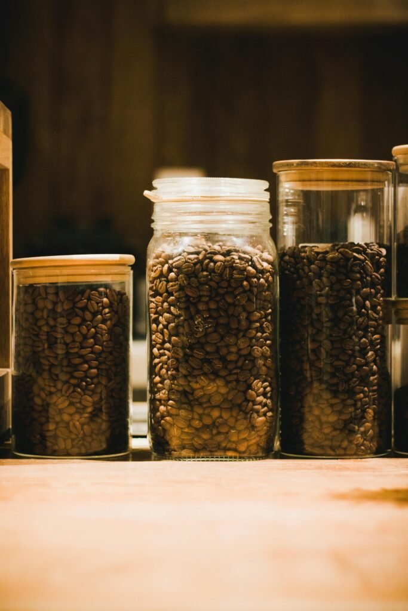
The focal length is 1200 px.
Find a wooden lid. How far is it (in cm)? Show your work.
Pixel: (71, 261)
Edge pixels: (10, 262), (134, 259)
Span in pixels = √((134 − 10)² + (262 − 259)²) = 124 px
Physical span ≈ 10.0 cm
Distance from the camera = focal length × physical span ÷ span in pixels = 1200 × 10.0 ÷ 124 = 96.8 cm
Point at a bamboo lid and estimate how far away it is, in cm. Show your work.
Pixel: (71, 269)
Edge pixels: (13, 269), (134, 261)
Span in pixels = √((134 − 13)² + (269 − 261)²) = 121 px
Physical span ≈ 9.9 cm
Distance from the camera = focal length × physical span ÷ span in pixels = 1200 × 9.9 ÷ 121 = 98.2 cm
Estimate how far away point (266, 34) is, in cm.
119.2
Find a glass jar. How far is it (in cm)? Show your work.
Pixel: (334, 306)
Edge pixels: (334, 159), (334, 455)
Span in pixels = 455 − 159 = 296 px
Physical span ≈ 24.1 cm
Distance from the camera = focal length × physical span ÷ span in pixels = 1200 × 24.1 ÷ 296 = 97.7 cm
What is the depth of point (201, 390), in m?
0.954
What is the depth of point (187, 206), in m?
0.991
